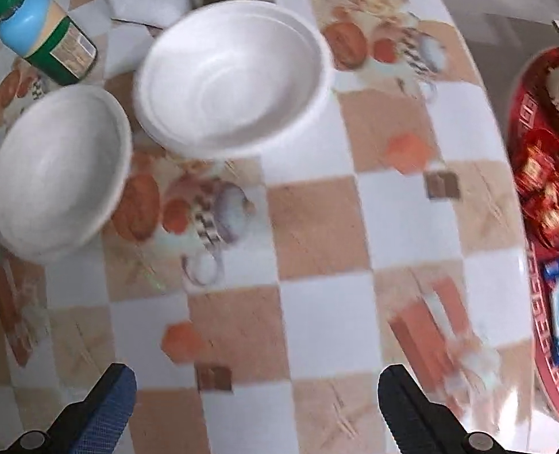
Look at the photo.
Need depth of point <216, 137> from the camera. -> Point <216, 137> appears at a camera distance of 9.6 inches.
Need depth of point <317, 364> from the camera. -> Point <317, 364> appears at a camera distance of 8.4 inches.
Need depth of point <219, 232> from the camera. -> Point <219, 232> appears at a camera distance of 9.2 inches.
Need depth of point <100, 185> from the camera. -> Point <100, 185> appears at a camera distance of 9.6 inches.
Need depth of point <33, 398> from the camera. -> Point <33, 398> appears at a camera distance of 8.7 inches.
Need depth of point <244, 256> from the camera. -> Point <244, 256> appears at a camera distance of 9.0 inches.
